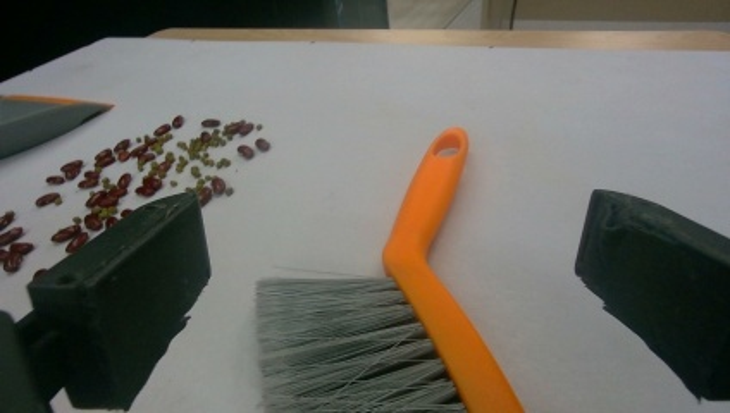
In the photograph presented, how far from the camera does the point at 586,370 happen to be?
5.15 inches

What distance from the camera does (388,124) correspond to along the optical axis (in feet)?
0.90

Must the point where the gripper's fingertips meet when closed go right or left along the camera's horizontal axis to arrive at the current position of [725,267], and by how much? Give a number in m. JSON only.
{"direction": "right", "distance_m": 0.046}

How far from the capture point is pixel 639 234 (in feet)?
0.23

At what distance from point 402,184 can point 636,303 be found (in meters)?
0.16

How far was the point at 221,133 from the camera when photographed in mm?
302

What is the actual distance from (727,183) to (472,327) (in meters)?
0.16

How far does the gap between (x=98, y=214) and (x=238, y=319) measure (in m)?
0.14

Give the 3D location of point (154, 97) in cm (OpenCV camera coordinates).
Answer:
(-21.6, -11.2, 38.2)

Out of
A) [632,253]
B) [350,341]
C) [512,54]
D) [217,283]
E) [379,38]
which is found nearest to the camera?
[632,253]

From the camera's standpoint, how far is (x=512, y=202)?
0.20 metres

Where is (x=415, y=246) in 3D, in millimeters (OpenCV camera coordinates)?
(23, 18, 169)

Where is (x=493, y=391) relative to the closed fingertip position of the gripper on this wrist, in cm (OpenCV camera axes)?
(3.3, 5.3, 0.8)

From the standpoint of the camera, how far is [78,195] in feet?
0.87

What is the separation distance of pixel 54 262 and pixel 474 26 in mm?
2499

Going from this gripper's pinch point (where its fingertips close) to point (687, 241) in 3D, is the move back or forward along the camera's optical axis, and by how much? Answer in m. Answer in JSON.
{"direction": "back", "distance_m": 0.051}

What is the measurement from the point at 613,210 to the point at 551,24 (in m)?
1.49

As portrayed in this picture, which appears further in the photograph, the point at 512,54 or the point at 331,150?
the point at 512,54

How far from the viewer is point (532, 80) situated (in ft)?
0.96

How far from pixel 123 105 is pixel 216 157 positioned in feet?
0.60

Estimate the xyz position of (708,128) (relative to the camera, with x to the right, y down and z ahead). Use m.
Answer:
(0.201, -0.046, 0.217)

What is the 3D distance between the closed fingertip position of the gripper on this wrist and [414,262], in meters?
0.06

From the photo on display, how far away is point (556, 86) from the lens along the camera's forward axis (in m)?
0.28

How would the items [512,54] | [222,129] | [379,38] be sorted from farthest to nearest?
1. [379,38]
2. [512,54]
3. [222,129]

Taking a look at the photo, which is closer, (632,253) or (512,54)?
(632,253)

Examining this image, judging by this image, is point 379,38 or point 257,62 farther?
point 379,38

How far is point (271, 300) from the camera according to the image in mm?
166
